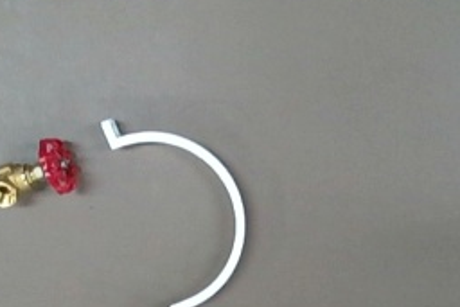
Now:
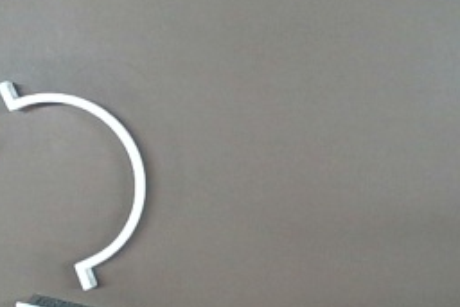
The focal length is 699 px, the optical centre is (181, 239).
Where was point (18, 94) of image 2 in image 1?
[121, 132]
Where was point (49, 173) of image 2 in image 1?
[147, 212]
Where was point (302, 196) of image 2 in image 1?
[409, 245]
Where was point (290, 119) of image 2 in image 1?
[399, 165]
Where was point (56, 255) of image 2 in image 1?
[151, 296]
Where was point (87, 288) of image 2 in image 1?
out of view
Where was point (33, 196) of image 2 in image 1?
[130, 235]
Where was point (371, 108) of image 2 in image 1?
out of view
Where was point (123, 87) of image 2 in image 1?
[226, 127]
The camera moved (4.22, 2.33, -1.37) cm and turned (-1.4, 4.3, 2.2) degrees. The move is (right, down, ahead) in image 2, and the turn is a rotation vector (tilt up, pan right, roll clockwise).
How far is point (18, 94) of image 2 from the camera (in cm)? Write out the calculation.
In image 1: (121, 132)
Lens distortion: small
With the camera's turn undone = (121, 132) rotated by (1.4, -4.3, -2.2) degrees = (63, 117)
Disparity in x = 63 − 18 = 45 px
Pixels from centre = 63 − 181 = -118 px
Depth = (focal length × move right − pixels from centre × move ahead) / disparity = (699 × 4.22 − (-118) × (-1.37)) / 45 = (2949.78 − 161.66) / 45 = 2788.12 / 45 = 62.0 cm
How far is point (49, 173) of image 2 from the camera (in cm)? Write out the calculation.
In image 1: (147, 212)
Lens distortion: small
With the camera's turn undone = (147, 212) rotated by (1.4, -4.3, -2.2) degrees = (93, 197)
Disparity in x = 93 − 49 = 44 px
Pixels from centre = 93 − 181 = -88 px
Depth = (focal length × move right − pixels from centre × move ahead) / disparity = (699 × 4.22 − (-88) × (-1.37)) / 44 = (2949.78 − 120.56) / 44 = 2829.22 / 44 = 64.3 cm
